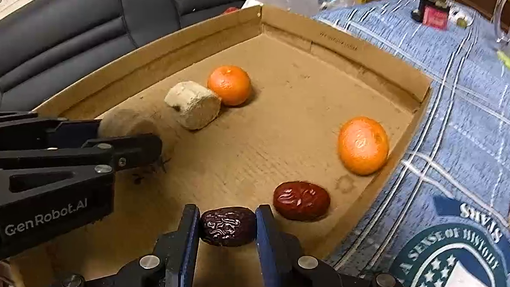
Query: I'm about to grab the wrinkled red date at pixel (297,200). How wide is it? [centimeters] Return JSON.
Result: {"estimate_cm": 2.1}
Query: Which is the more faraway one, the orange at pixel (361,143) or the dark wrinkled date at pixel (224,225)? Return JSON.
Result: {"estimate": "orange"}
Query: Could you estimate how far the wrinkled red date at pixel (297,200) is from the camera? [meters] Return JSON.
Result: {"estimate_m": 0.131}
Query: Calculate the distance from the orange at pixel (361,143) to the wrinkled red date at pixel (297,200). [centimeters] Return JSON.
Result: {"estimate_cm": 5.3}
